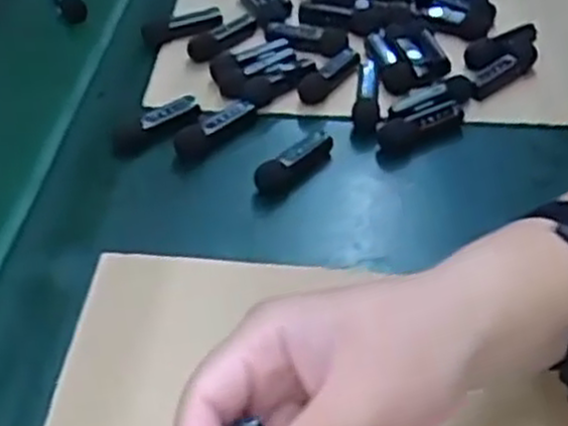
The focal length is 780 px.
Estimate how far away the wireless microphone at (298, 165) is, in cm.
50.5
